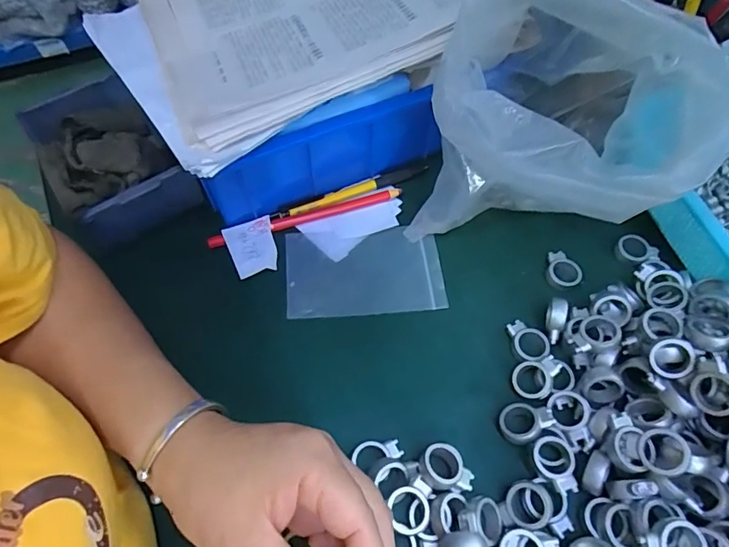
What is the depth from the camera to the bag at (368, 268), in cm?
37.9
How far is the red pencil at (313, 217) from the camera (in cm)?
40.2
